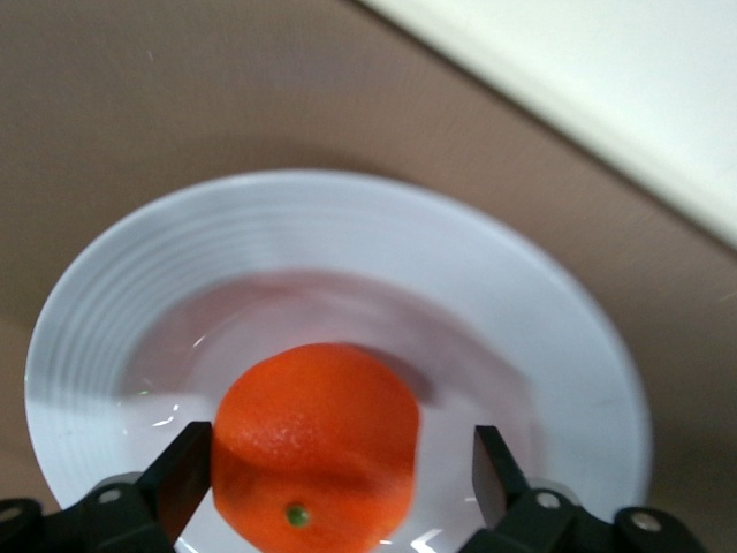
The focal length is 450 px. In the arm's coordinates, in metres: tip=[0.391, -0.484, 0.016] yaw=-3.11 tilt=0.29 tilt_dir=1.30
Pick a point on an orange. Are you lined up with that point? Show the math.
Orange: pixel (312, 445)
Where the gripper would land: (344, 450)
Gap right in the picture ≈ -0.004 m
Gap up in the picture ≈ 0.025 m
Picture right, in the arm's axes = (cos(yaw), sin(yaw)) = (cos(-3.11), sin(-3.11)) = (-1.000, -0.032)
Picture up, in the arm's axes = (-sin(yaw), cos(yaw)) = (0.032, -1.000)
Move = gap right * picture right + gap up * picture up = -0.004 * (-1.000, -0.032) + 0.025 * (0.032, -1.000) = (0.005, -0.025) m
Goal = tip + move = (0.391, -0.484) + (0.005, -0.025) = (0.396, -0.509) m
Length of the move = sqrt(0.005^2 + (-0.025)^2) = 0.025 m
Lined up (within 0.02 m)? 0.025 >= 0.02, so no
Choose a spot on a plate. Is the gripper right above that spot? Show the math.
Plate: pixel (542, 347)
Where the gripper would land: (344, 450)
Gap right in the picture ≈ 0.065 m
Gap up in the picture ≈ 0.046 m
Picture right, in the arm's axes = (cos(yaw), sin(yaw)) = (cos(-3.11), sin(-3.11)) = (-1.000, -0.032)
Picture up, in the arm's axes = (-sin(yaw), cos(yaw)) = (0.032, -1.000)
Move = gap right * picture right + gap up * picture up = 0.065 * (-1.000, -0.032) + 0.046 * (0.032, -1.000) = (-0.064, -0.048) m
Goal = tip + move = (0.391, -0.484) + (-0.064, -0.048) = (0.327, -0.532) m
Length of the move = sqrt((-0.064)^2 + (-0.048)^2) = 0.080 m
Lined up (within 0.02 m)? 0.080 >= 0.02, so no
